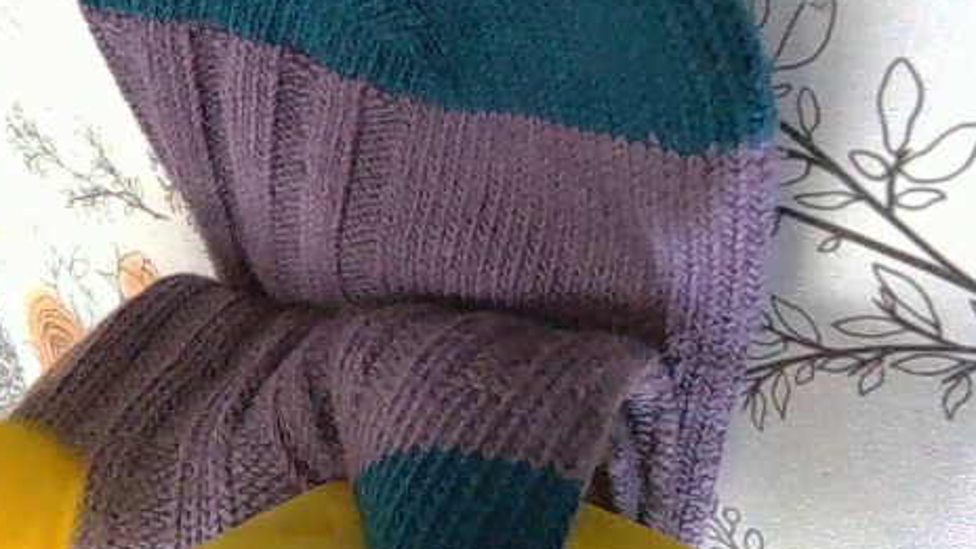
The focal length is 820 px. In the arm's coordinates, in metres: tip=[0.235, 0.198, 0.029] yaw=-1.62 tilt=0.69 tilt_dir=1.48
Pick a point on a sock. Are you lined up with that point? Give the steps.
Sock: pixel (411, 190)
Where the gripper would land if lowered straight down: (533, 420)
Gap right in the picture ≈ -0.011 m
Gap up in the picture ≈ 0.035 m
Picture right, in the arm's axes = (cos(yaw), sin(yaw)) = (cos(-1.62), sin(-1.62)) = (-0.049, -0.999)
Picture up, in the arm's axes = (-sin(yaw), cos(yaw)) = (0.999, -0.049)
Move = gap right * picture right + gap up * picture up = -0.011 * (-0.049, -0.999) + 0.035 * (0.999, -0.049) = (0.036, 0.009) m
Goal = tip + move = (0.235, 0.198) + (0.036, 0.009) = (0.271, 0.207) m
Length of the move = sqrt(0.036^2 + 0.009^2) = 0.037 m
Lined up (within 0.02 m)? 0.037 >= 0.02, so no
